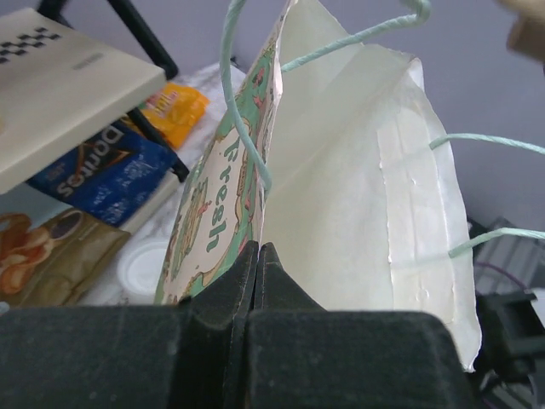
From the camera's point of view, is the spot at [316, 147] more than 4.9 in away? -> Yes.
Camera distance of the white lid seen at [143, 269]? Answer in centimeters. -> 44.3 cm.
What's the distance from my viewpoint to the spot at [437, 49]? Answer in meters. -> 0.558 m.
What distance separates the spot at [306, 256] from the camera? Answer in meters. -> 0.298 m.
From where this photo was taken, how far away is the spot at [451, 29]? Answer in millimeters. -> 527 mm.
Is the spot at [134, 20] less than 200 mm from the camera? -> No.
